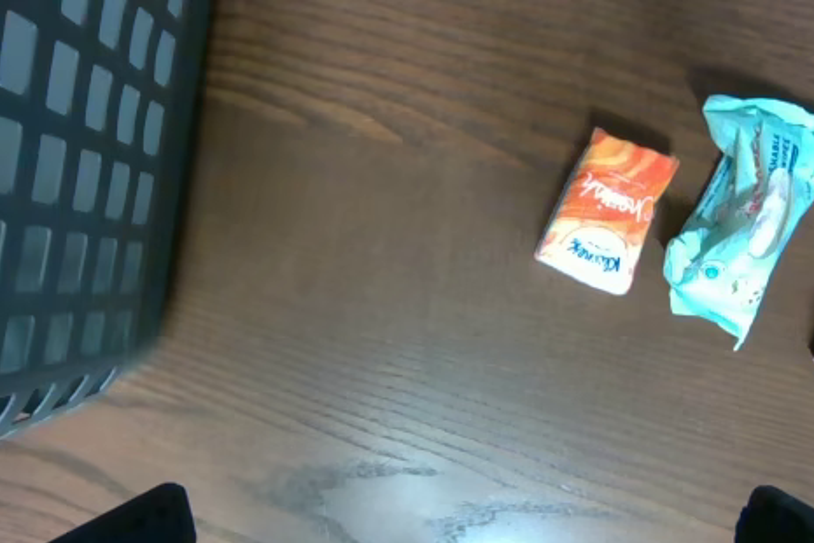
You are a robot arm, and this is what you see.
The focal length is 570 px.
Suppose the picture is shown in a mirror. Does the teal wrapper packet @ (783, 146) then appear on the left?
yes
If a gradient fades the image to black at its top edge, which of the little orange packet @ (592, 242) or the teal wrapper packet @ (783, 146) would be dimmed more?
the teal wrapper packet
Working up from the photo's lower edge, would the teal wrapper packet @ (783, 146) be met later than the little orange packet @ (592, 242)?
yes
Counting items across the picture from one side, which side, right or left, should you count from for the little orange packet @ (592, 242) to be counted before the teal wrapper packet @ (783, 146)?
left
